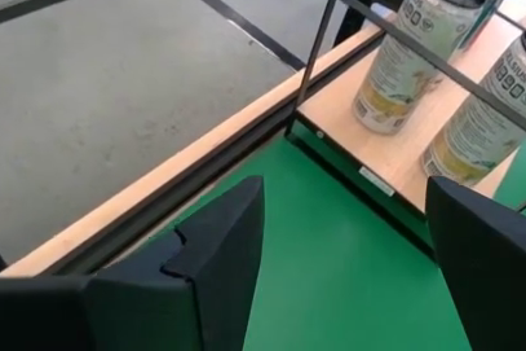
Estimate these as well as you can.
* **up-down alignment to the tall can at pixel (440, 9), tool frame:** Up 3 cm
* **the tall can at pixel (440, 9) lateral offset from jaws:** Right 9 cm
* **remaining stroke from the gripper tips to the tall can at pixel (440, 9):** 22 cm
